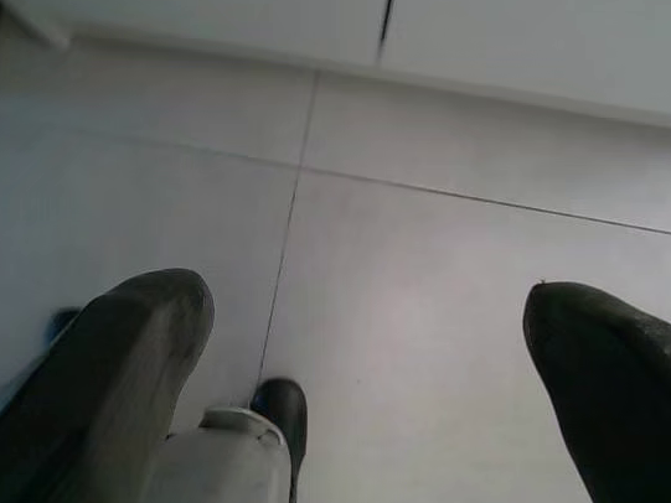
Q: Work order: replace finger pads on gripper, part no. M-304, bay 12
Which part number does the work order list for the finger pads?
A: Part no. M-304
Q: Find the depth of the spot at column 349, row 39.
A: 22.8 inches
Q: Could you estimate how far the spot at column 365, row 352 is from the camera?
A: 25.0 inches
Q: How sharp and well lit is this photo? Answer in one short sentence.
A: The photo is rather dim and soft, with a brighter patch right of centre.
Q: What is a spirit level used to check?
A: Whether a surface is level or plumb
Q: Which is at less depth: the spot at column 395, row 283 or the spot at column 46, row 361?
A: the spot at column 46, row 361
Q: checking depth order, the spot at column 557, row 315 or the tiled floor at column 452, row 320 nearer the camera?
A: the spot at column 557, row 315
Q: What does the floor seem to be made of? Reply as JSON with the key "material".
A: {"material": "tile"}
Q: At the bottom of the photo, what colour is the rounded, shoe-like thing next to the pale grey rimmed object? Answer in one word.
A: Black
